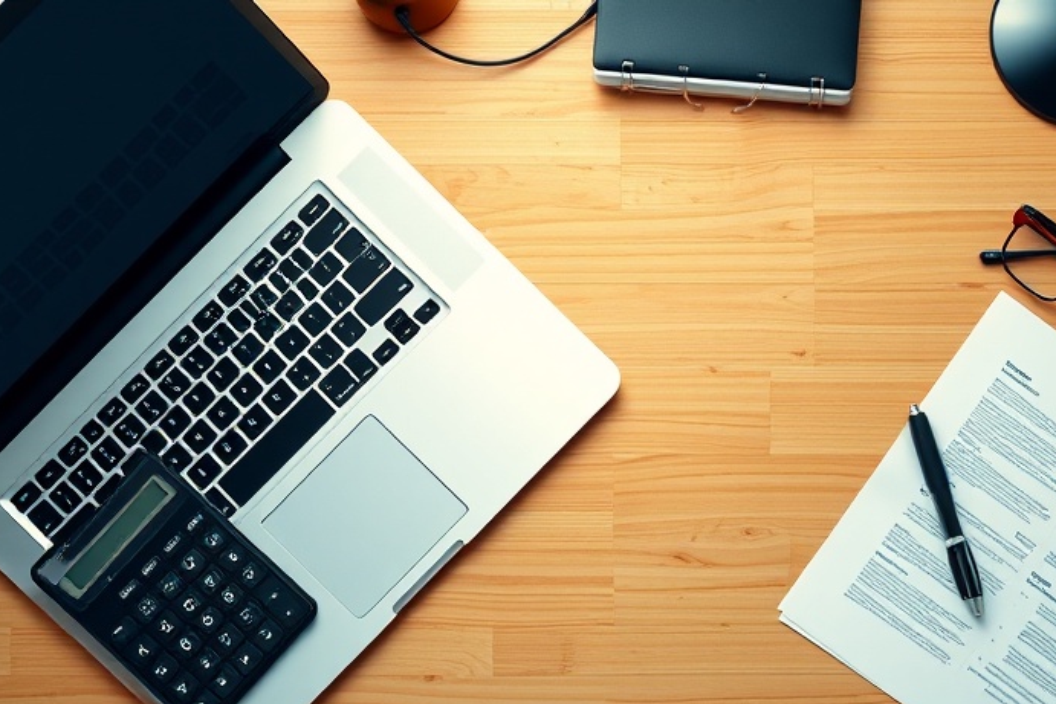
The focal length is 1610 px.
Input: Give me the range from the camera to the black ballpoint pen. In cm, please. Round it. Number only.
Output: 97
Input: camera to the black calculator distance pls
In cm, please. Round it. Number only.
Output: 94
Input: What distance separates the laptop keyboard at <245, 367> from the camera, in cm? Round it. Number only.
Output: 95
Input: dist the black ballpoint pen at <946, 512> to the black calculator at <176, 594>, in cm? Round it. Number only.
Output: 46
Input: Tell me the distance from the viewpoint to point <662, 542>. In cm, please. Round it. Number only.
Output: 98
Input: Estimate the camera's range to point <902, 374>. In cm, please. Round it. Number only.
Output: 99
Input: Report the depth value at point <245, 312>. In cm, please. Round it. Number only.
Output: 96
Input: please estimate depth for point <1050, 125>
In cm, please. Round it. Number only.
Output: 100
